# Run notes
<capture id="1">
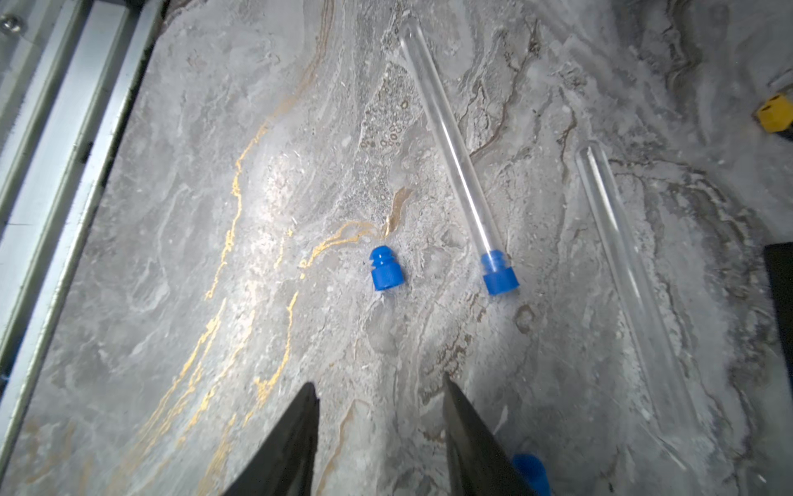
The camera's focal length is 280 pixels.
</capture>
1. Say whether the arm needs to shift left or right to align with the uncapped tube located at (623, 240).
right
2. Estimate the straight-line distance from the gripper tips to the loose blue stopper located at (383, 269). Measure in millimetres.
61 mm
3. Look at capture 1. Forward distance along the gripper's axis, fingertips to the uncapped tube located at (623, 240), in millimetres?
83 mm
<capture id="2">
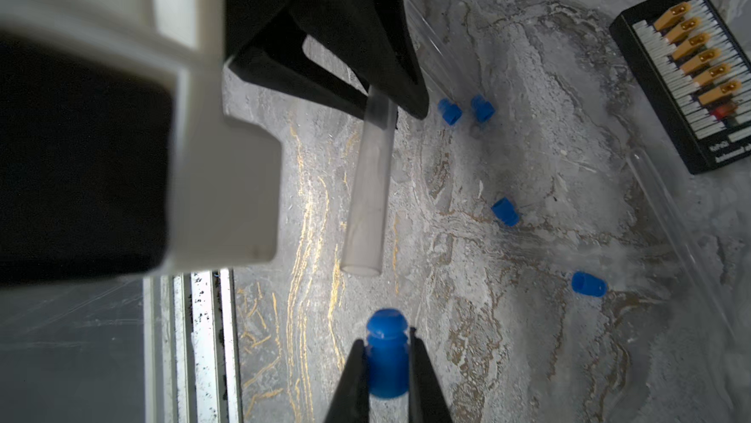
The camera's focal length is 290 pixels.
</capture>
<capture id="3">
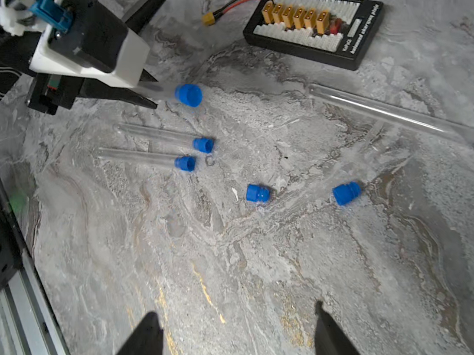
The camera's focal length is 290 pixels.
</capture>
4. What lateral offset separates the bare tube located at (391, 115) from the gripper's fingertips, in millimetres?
right by 139 mm
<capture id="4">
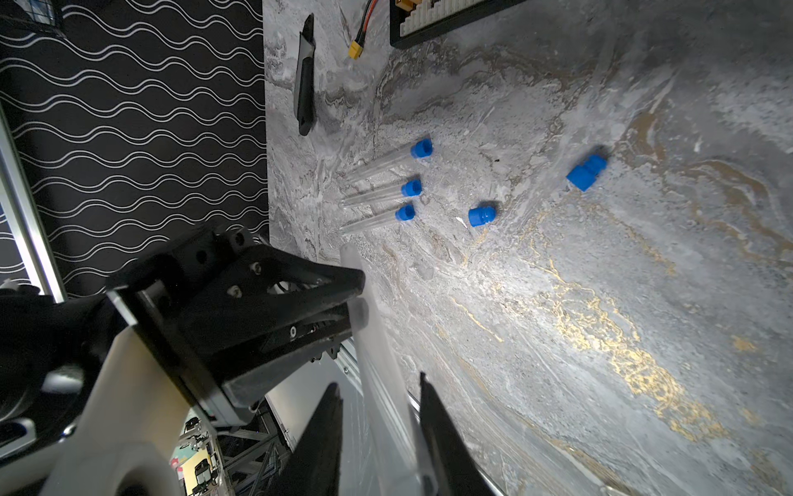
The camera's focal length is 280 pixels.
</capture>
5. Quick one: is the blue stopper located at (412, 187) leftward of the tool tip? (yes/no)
no
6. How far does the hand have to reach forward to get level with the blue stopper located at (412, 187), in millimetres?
235 mm
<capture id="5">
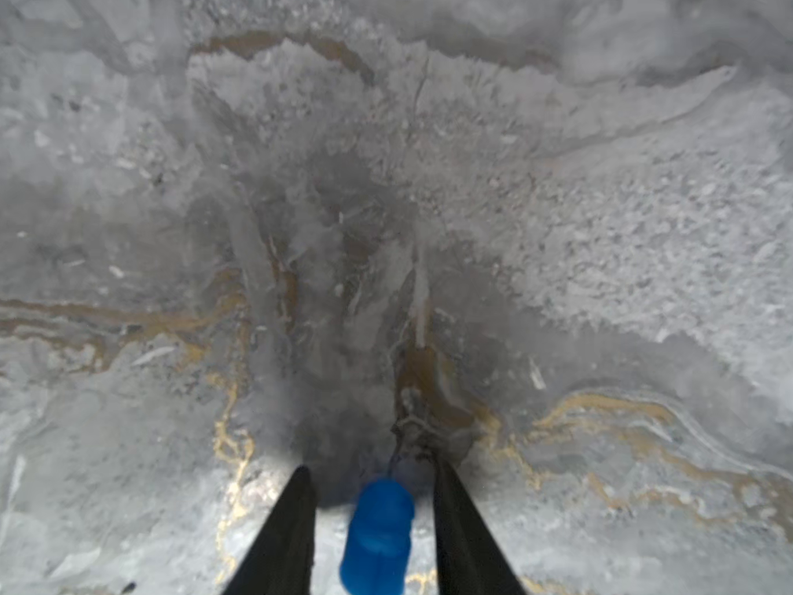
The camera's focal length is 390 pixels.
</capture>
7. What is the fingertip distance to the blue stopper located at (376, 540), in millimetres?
12 mm
